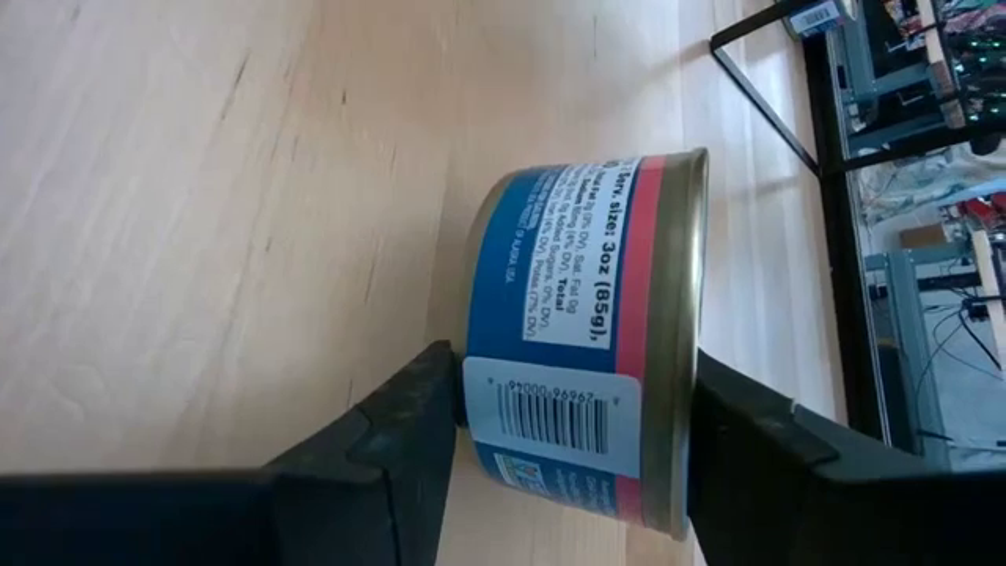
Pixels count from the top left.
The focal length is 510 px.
[request] Does the tuna can stretch wider than 3 cm? Answer yes or no.
[reply] Yes
[request] Length of the tuna can (longest side)?
[reply] 6.7 cm
[request] How far away from the viewer does the tuna can sit?
[reply] 8.5 cm
